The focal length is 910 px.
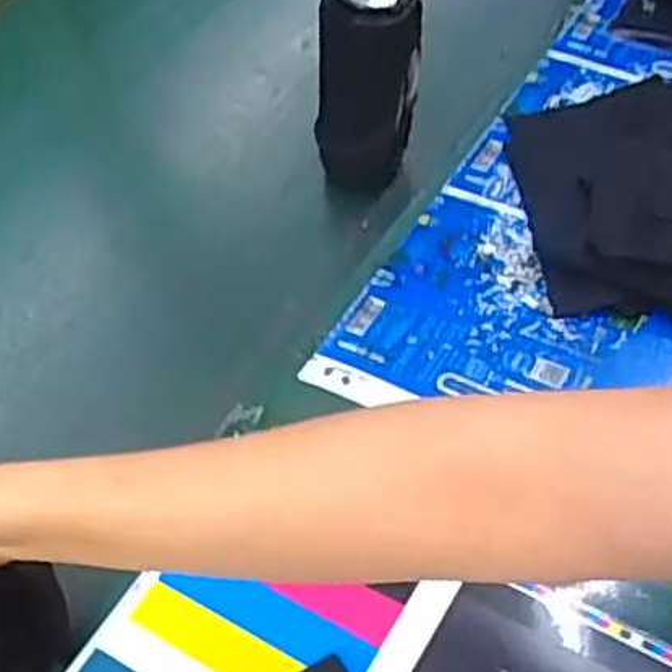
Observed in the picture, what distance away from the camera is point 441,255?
62.7 cm

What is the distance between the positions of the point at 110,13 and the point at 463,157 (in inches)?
15.58

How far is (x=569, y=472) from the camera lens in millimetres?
324

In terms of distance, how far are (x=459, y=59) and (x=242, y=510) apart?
23.53 inches

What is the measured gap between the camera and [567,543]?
335 mm

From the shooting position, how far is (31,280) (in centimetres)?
66.4

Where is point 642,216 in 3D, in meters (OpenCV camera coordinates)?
(0.188, -0.072, 0.580)

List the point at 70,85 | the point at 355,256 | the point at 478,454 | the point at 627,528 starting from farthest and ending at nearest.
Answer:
the point at 70,85 → the point at 355,256 → the point at 478,454 → the point at 627,528

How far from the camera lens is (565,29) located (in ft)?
2.527

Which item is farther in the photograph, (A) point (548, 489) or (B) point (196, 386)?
(B) point (196, 386)

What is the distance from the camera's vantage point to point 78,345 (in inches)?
24.89

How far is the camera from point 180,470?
375mm

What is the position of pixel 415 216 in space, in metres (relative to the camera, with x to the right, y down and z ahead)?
(0.055, -0.082, 0.658)

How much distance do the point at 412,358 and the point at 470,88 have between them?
0.370 meters

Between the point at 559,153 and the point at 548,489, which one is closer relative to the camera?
the point at 548,489

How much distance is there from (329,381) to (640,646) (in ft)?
0.776

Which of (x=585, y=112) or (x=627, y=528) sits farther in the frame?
(x=585, y=112)

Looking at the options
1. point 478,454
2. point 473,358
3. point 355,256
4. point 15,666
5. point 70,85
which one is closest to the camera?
point 478,454

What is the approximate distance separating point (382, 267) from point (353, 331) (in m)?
0.058

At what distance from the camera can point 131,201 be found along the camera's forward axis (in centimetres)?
76.0

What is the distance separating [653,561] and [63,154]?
0.619 meters

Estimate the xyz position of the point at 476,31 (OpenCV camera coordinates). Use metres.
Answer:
(0.125, -0.268, 0.860)

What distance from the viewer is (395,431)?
0.365 m
